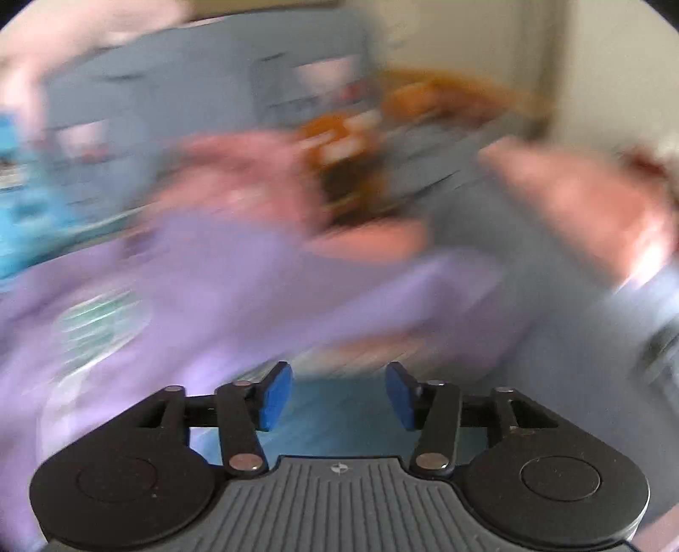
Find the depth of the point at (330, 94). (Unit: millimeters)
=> 606 millimeters.
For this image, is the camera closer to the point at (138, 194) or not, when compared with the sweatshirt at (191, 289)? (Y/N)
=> N.
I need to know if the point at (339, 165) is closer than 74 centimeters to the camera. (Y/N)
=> Y.
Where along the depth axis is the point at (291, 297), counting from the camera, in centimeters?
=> 33.6 centimeters.
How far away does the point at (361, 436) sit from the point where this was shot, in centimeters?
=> 27.7 centimeters.
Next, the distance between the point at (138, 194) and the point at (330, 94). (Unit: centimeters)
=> 50.1 centimeters.
